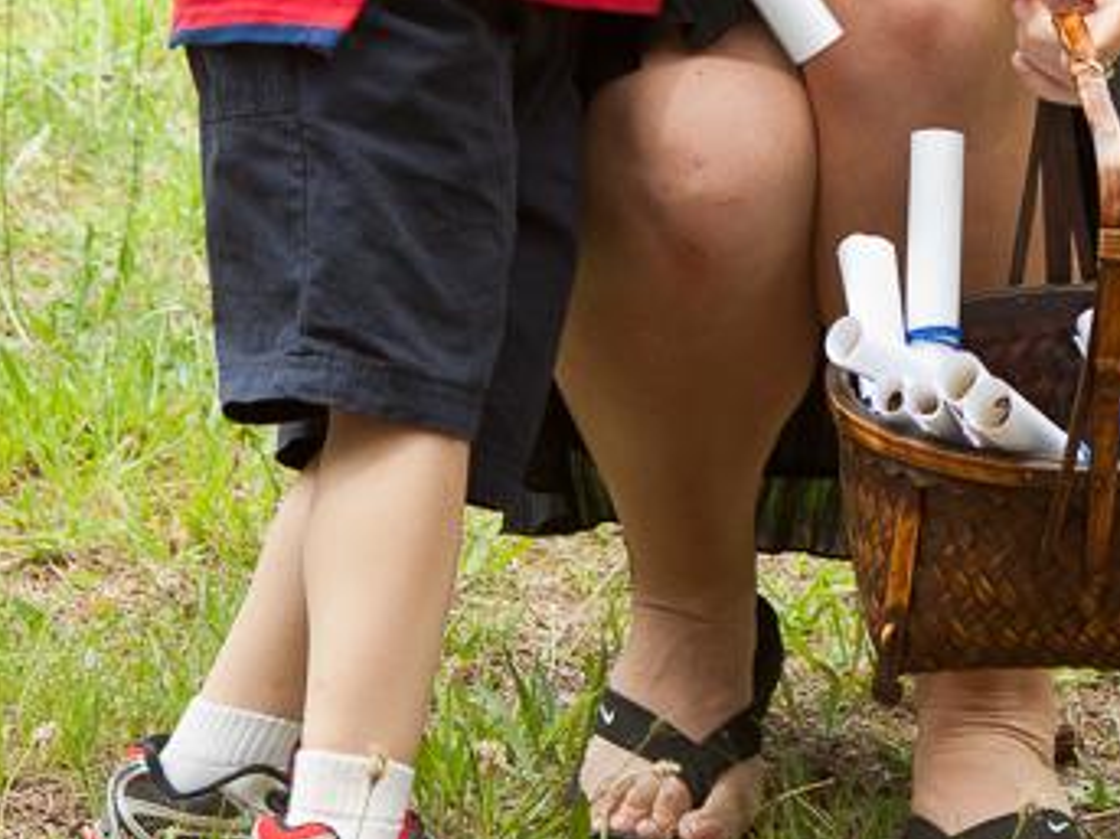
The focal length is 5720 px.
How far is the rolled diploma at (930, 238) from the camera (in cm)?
256.7
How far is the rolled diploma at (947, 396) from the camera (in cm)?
247.1
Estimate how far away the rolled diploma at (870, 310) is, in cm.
253.8
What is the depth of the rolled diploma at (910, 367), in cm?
248.7
